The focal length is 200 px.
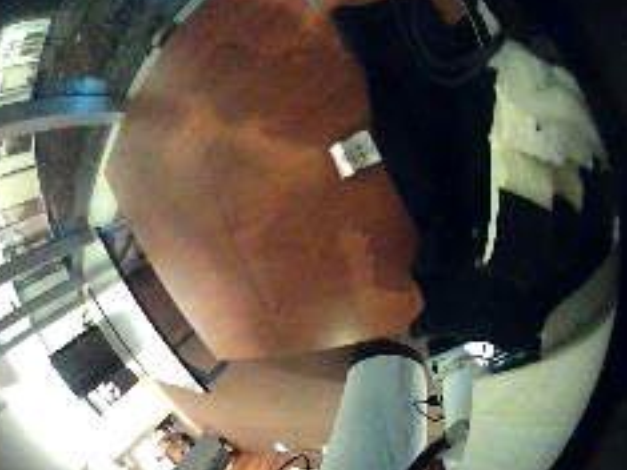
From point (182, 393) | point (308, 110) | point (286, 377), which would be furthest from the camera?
point (182, 393)

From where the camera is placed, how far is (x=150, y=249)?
36.1 centimetres

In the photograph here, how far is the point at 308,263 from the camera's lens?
0.272m

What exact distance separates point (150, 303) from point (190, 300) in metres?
2.292

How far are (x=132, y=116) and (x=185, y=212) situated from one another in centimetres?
25.7

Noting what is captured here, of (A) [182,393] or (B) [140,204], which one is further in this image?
(A) [182,393]

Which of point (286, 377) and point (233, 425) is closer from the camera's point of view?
point (286, 377)

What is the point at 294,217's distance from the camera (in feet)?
0.846

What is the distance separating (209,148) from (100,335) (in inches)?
190.56

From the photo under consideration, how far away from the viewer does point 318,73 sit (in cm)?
19.7

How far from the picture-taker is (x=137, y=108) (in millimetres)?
257

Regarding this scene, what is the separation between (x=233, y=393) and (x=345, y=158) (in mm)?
2963

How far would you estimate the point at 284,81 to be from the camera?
0.680 feet

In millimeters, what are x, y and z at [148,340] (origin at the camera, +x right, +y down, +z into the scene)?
(-673, 446, 577)

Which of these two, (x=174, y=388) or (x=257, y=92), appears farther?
(x=174, y=388)

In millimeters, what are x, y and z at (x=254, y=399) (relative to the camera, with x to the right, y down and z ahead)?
(-608, 1994, 1871)

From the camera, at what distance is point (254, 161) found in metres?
0.247

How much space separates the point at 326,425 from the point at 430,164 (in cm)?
268.8

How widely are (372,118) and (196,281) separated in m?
0.396

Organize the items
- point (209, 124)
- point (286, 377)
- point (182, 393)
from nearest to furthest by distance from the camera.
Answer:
point (209, 124)
point (286, 377)
point (182, 393)

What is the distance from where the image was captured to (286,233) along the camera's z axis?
267 mm

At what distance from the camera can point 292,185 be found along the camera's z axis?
0.246 meters

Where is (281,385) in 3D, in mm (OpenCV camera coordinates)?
(-243, 1470, 1618)
